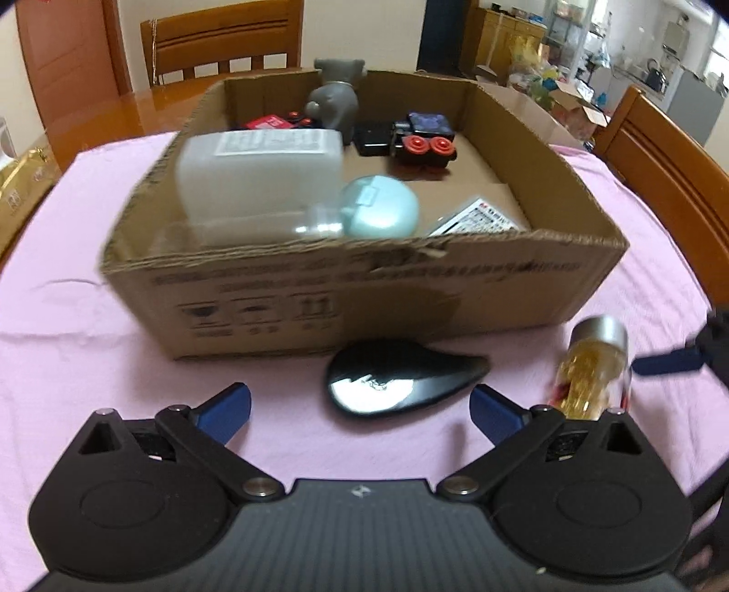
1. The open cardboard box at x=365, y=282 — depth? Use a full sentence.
The open cardboard box at x=365, y=282 is at a depth of 13 cm.
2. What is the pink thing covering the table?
A tablecloth
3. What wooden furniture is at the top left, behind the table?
Chair
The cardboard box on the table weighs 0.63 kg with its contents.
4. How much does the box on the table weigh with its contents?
0.63 kg
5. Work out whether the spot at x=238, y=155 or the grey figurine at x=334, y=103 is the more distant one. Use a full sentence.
For the spot at x=238, y=155 versus the grey figurine at x=334, y=103, the deeper object is the grey figurine at x=334, y=103.
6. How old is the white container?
I can't tell its age from the photo.
